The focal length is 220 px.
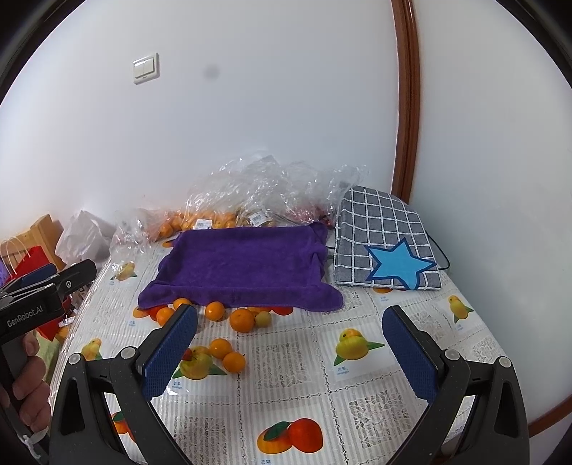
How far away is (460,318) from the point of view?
30.5 cm

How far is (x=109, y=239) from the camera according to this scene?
62.5 cm

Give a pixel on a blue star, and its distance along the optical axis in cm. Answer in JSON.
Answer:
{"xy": [402, 264], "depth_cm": 42.5}

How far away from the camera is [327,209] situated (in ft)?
1.811

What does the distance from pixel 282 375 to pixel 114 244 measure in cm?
52.5

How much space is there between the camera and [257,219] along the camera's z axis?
1.915 feet

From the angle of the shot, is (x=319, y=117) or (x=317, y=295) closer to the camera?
(x=317, y=295)

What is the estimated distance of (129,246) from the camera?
49.4cm

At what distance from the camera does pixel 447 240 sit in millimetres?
515

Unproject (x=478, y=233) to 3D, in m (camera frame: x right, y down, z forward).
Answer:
(0.472, -0.005, 0.390)

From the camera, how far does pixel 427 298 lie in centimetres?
36.6

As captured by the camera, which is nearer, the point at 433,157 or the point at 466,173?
the point at 466,173

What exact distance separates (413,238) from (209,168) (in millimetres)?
606

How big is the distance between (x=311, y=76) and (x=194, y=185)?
0.471 m

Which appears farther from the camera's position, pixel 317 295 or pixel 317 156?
pixel 317 156

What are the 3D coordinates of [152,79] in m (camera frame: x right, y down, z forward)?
(-0.398, -0.464, 0.454)

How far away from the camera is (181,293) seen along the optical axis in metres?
0.377

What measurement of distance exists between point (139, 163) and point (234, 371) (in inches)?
26.17
